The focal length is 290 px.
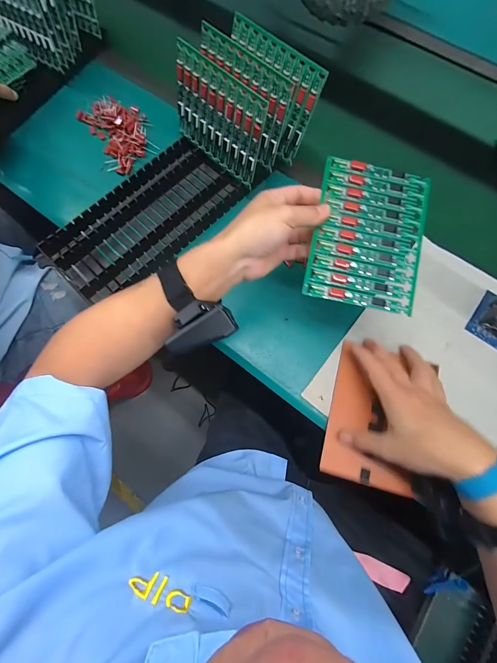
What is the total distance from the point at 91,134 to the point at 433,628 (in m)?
1.080

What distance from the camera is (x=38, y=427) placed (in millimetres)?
249

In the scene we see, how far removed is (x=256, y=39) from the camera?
1.317 ft

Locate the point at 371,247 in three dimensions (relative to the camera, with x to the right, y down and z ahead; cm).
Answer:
(13.6, -9.3, 32.5)

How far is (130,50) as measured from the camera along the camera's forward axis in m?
0.595

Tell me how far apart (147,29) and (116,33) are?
0.067 m

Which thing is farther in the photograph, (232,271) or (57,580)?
(232,271)

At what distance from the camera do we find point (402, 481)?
35.2cm

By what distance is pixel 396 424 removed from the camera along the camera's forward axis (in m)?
0.312

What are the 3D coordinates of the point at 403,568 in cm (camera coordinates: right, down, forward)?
(27.3, 41.6, 51.3)

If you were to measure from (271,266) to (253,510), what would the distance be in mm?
323

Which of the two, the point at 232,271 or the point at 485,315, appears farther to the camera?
the point at 485,315

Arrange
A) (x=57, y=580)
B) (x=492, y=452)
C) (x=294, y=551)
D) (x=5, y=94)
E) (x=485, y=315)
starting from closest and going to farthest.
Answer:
(x=57, y=580) < (x=492, y=452) < (x=294, y=551) < (x=485, y=315) < (x=5, y=94)

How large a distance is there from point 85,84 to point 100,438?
667 millimetres

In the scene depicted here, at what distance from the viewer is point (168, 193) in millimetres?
483

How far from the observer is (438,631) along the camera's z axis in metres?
0.531

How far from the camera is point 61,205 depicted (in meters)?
0.503

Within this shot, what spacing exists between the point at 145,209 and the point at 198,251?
24.5 centimetres

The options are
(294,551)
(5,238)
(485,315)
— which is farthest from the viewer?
(5,238)

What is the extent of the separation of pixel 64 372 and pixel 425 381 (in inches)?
15.81

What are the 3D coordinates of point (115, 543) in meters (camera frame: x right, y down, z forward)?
(-0.102, 0.164, 0.226)

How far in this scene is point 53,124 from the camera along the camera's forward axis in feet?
1.704

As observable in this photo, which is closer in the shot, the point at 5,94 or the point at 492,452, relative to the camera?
the point at 492,452
